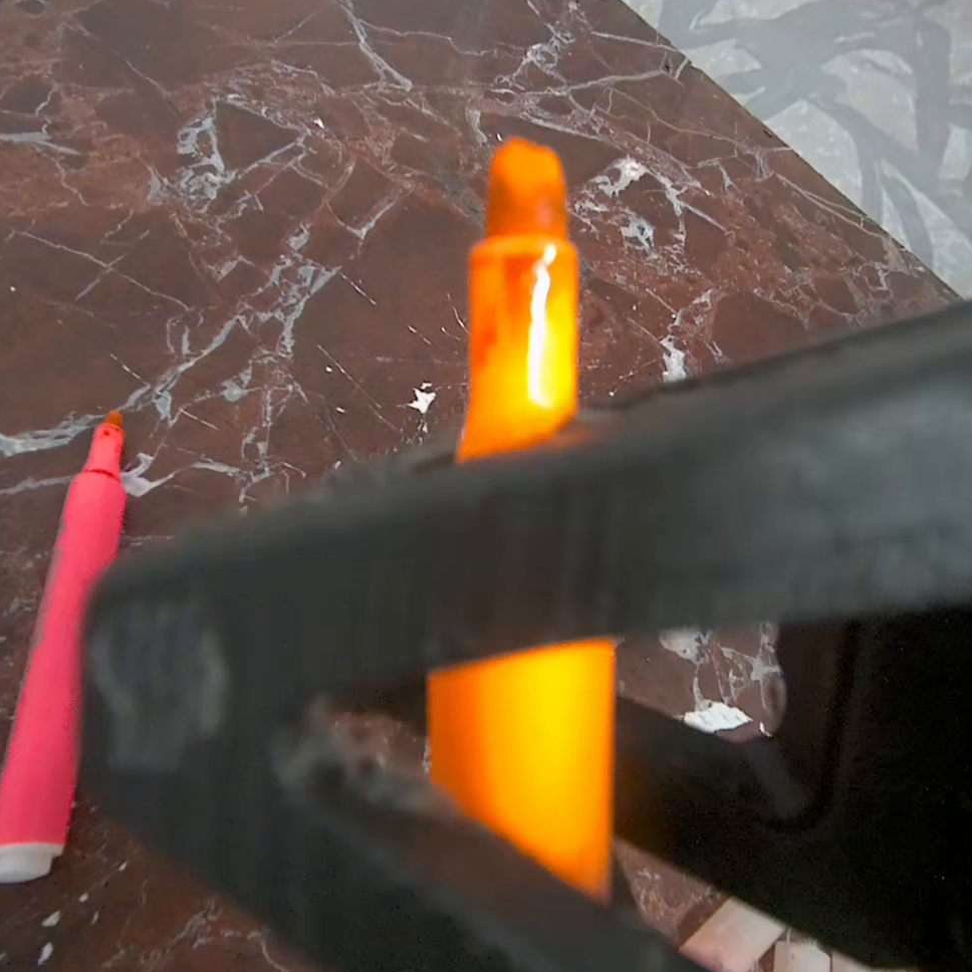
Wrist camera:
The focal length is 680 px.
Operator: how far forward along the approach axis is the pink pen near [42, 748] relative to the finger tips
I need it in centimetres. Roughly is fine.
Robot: Roughly 6 centimeters.
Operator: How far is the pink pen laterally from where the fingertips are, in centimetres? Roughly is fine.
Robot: Left by 11 centimeters.
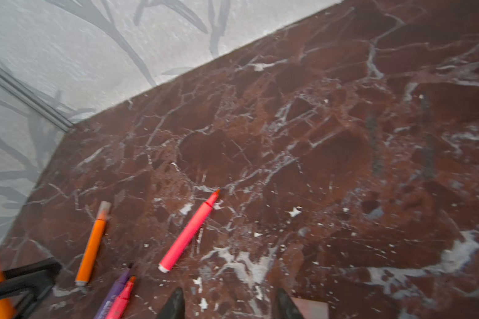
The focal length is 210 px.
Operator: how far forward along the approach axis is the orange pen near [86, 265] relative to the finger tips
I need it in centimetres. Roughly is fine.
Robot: Roughly 18 centimeters.
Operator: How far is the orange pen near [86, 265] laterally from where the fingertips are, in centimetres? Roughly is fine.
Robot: Left by 22 centimeters.
